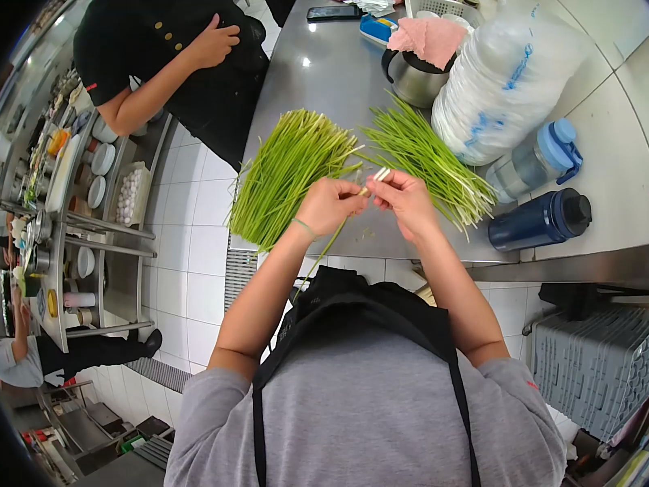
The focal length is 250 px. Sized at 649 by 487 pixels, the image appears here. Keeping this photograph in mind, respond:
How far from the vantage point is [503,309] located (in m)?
1.207

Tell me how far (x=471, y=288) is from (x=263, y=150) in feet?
1.447

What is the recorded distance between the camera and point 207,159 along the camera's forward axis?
4.951 feet

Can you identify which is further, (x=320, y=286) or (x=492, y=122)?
(x=320, y=286)

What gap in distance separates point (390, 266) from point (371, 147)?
3.008 feet

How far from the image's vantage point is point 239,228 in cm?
46.2

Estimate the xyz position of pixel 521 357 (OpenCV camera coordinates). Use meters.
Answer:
(1.243, 0.750, 1.103)

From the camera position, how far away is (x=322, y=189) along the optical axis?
317 mm

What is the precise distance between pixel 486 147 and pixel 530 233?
0.156 meters

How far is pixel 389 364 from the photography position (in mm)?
216

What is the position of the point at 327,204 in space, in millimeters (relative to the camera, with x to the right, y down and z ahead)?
(4, -49, 316)

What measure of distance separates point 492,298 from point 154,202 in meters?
2.445

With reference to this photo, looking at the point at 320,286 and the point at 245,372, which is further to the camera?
the point at 320,286

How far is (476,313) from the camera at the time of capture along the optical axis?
0.291 metres

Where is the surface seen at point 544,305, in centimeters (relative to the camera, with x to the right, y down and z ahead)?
(143.3, 42.2, 112.3)

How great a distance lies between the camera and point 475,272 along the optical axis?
633 mm

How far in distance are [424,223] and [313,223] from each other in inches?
5.73

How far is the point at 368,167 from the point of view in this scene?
0.459 metres

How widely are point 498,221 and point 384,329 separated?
0.318 m

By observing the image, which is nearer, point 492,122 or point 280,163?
point 492,122

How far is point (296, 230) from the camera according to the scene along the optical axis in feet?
1.025
